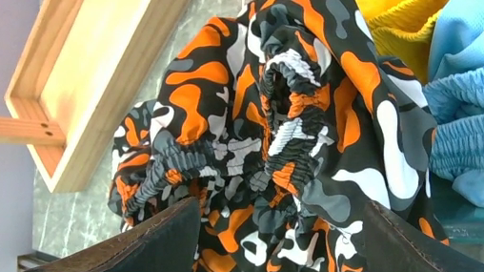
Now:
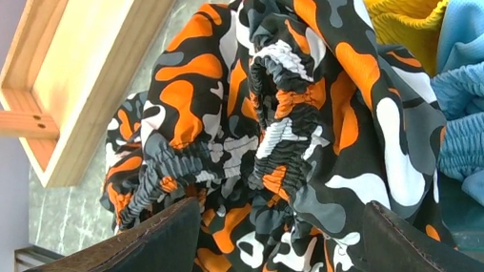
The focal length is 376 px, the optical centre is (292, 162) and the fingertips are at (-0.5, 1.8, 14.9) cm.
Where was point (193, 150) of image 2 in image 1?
[198, 146]
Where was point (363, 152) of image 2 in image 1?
[365, 149]
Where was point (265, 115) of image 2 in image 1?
[273, 117]
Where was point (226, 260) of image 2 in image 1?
[230, 259]
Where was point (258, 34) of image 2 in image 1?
[270, 44]
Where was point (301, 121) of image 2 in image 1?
[310, 121]
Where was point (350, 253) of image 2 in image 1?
[353, 241]
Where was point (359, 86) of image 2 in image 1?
[361, 90]
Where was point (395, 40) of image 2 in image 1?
[390, 51]
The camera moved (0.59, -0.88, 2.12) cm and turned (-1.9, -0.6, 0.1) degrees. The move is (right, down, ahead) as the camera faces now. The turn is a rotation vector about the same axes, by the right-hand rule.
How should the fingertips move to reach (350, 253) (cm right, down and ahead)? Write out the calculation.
Match in image 1: (353, 241)
Lens distortion: small
Without the rotation = (353, 241) rotated by (1.9, 0.6, -0.1) degrees = (357, 228)
Shift in y = 228 − 253 = -25 px
Pixels from centre = 228 − 162 = 66 px
Depth = (focal length × move down − pixels from centre × move ahead) / shift = (376 × (-0.88) − 66 × 2.12) / (-25) = (-330.88 − 139.92) / (-25) = -470.8 / (-25) = 18.8 cm
Right of the camera = (x − centre x) × depth / focal length = (350 − 292) × 18.8 / 376 = 2.9 cm
Down from the camera = (y − centre y) × depth / focal length = (253 − 162) × 18.8 / 376 = 4.5 cm
From the fingertips = (right, down, depth) − fingertips = (2.9, 4.5, 18.8) − (-0.5, 1.8, 14.9) = (3.4, 2.7, 3.9) cm
Between the fingers? no
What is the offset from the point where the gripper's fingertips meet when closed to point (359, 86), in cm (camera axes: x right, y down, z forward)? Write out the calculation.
Match in image 1: (361, 90)
Lens distortion: small
Without the rotation = (361, 90) rotated by (1.9, 0.6, -0.1) degrees = (365, 77)
Shift in y = 77 − 86 = -9 px, too small to triangulate
Depth ≈ 18.2 cm
Right of the camera = (x − centre x) × depth / focal length = (359 − 292) × 18.2 / 376 = 3.2 cm
Down from the camera = (y − centre y) × depth / focal length = (86 − 162) × 18.2 / 376 = -3.7 cm
From the fingertips = (right, down, depth) − fingertips = (3.2, -3.7, 18.2) − (-0.5, 1.8, 14.9) = (3.7, -5.5, 3.3) cm
Between the fingers? no
